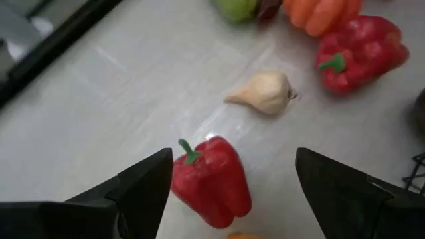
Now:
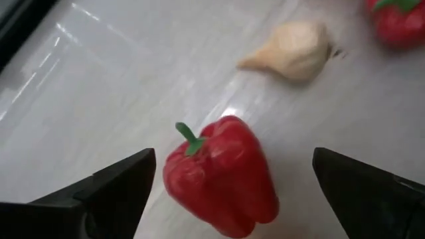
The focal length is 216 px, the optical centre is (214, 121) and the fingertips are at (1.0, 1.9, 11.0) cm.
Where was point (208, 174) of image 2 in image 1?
[202, 175]
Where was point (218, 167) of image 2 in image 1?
[210, 171]
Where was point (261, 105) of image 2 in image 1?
[241, 130]
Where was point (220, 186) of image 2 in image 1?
[211, 182]
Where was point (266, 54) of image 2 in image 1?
[245, 93]
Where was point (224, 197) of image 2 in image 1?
[213, 191]
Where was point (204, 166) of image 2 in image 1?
[199, 169]
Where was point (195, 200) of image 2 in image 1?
[191, 195]
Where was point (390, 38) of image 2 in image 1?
[330, 89]
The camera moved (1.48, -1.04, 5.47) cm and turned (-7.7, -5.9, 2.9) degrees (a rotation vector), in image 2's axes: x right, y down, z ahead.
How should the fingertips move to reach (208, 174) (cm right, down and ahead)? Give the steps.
In image 1: (202, 175)
Lens distortion: small
Without the rotation = (202, 175) rotated by (7.7, 5.9, -2.9) degrees = (226, 145)
Shift in y = 145 - 174 = -29 px
Pixels from centre = 145 - 121 = 24 px
Depth = (focal length × move down - pixels from centre × move ahead) / shift = (216 × (-1.04) - 24 × 5.47) / (-29) = (-224.64 - 131.28) / (-29) = -355.92 / (-29) = 12.3 cm
Right of the camera = (x - centre x) × depth / focal length = (208 - 214) × 12.3 / 216 = -0.3 cm
Down from the camera = (y - centre y) × depth / focal length = (174 - 121) × 12.3 / 216 = 3.0 cm
Offset = (right, down, depth) - fingertips = (-0.3, 3.0, 12.3) - (1.0, 1.9, 11.0) = (-1.3, 1.1, 1.3) cm
Would closing now pinch that exact spot? maybe
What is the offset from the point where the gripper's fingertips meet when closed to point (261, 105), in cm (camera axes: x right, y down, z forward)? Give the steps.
In image 1: (241, 130)
Lens distortion: small
Without the rotation = (241, 130) rotated by (7.7, 5.9, -2.9) degrees = (264, 99)
Shift in y = 99 - 105 = -6 px, too small to triangulate
Depth ≈ 19.1 cm
Right of the camera = (x - centre x) × depth / focal length = (261 - 214) × 19.1 / 216 = 4.2 cm
Down from the camera = (y - centre y) × depth / focal length = (105 - 121) × 19.1 / 216 = -1.4 cm
Offset = (right, down, depth) - fingertips = (4.2, -1.4, 19.1) - (1.0, 1.9, 11.0) = (3.2, -3.3, 8.1) cm
Would closing now pinch that exact spot? no
